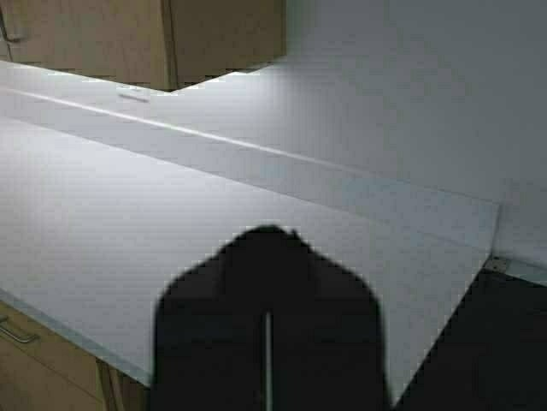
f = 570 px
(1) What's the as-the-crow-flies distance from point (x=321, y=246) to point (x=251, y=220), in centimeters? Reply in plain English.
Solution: I'd say 17.9 cm.
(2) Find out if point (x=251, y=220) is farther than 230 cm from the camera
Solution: No
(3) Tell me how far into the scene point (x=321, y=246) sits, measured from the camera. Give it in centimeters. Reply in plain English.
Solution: 111.4 cm, roughly.
